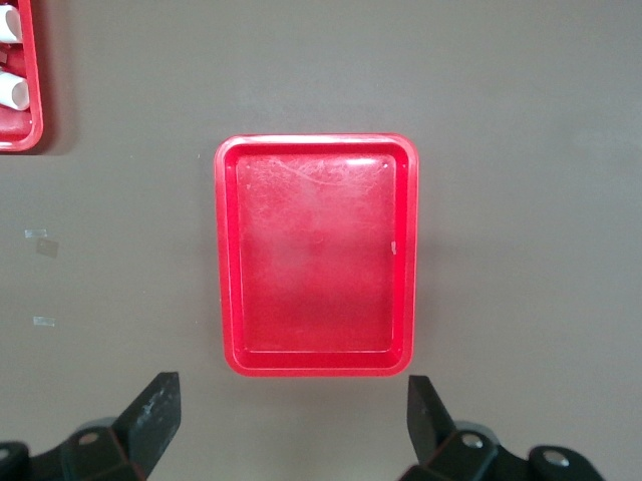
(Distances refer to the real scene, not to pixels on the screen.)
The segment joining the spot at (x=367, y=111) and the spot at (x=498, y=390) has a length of 18 in.
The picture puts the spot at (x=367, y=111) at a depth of 21 in.
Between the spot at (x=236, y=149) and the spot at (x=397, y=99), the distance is 9 in.
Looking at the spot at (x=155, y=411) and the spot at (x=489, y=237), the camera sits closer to the spot at (x=155, y=411).
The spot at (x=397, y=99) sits 21 in from the camera.
